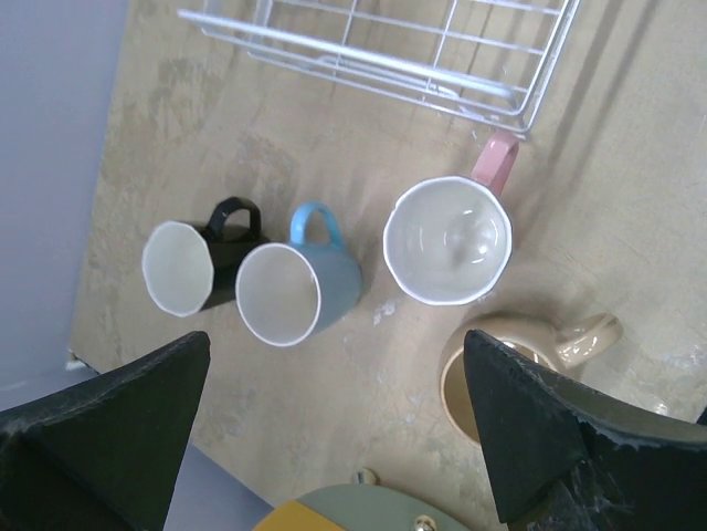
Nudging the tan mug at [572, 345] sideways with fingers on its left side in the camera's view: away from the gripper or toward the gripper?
away from the gripper
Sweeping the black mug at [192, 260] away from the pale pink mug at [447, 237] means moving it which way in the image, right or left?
left
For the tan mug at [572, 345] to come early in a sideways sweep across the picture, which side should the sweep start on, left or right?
right
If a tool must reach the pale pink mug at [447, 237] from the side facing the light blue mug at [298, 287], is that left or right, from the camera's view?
left
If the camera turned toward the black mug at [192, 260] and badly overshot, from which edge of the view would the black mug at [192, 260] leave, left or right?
right
